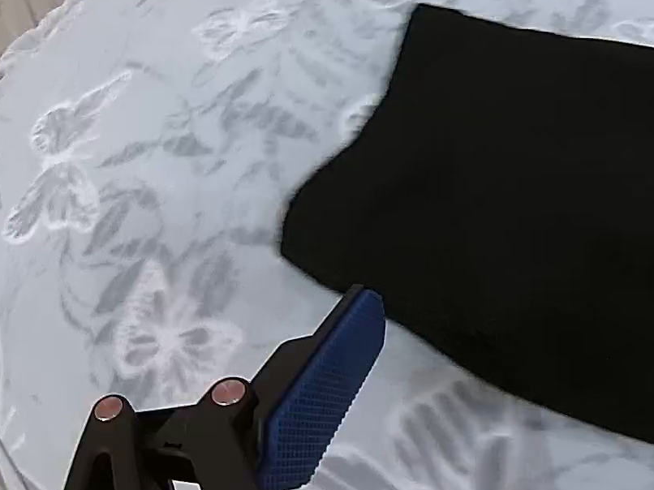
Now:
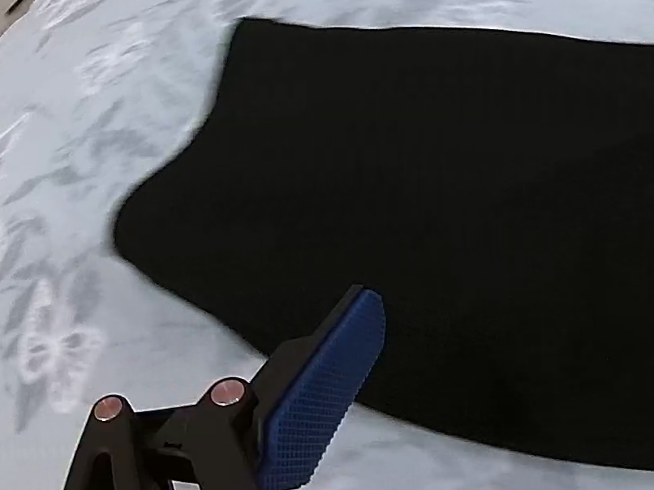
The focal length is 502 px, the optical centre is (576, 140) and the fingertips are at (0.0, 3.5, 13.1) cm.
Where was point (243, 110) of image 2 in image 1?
[425, 102]
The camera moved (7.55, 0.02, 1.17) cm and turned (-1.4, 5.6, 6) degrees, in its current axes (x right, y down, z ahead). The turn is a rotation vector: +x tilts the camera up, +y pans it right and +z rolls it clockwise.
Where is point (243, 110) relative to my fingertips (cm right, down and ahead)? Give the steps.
In image 1: (425, 102)
Lens distortion: too large to triangulate
Depth by eye ≈ 22.7 cm
Right of the camera ≈ -18.0 cm
Down from the camera ≈ -1.6 cm
From the fingertips = (right, down, depth) - fingertips = (-18.0, -1.6, 22.7) - (0.0, 3.5, 13.1) = (-18.0, -5.1, 9.6) cm
Between the fingers? no
